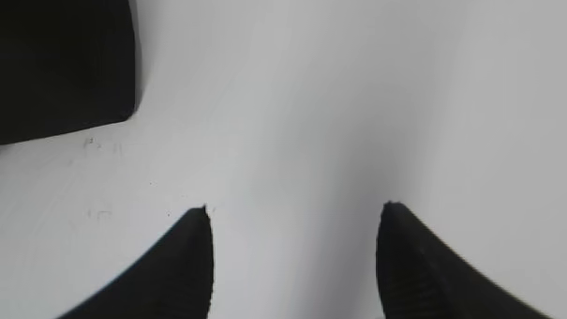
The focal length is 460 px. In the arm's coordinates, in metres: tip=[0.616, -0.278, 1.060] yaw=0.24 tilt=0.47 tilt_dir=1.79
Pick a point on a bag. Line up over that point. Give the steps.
Bag: at (61, 32)
Going straight down, the gripper lands at: (287, 190)
Gap right in the picture ≈ -0.142 m
Gap up in the picture ≈ 0.105 m
Picture right, in the arm's axes = (cos(yaw), sin(yaw)) = (cos(0.24), sin(0.24)) = (0.971, 0.238)
Picture up, in the arm's axes = (-sin(yaw), cos(yaw)) = (-0.238, 0.971)
Move = gap right * picture right + gap up * picture up = -0.142 * (0.971, 0.238) + 0.105 * (-0.238, 0.971) = (-0.163, 0.068) m
Goal = tip + move = (0.616, -0.278) + (-0.163, 0.068) = (0.453, -0.210) m
Length of the move = sqrt((-0.163)^2 + 0.068^2) = 0.177 m
Lined up before moving (within 0.02 m)? 0.177 >= 0.02, so no
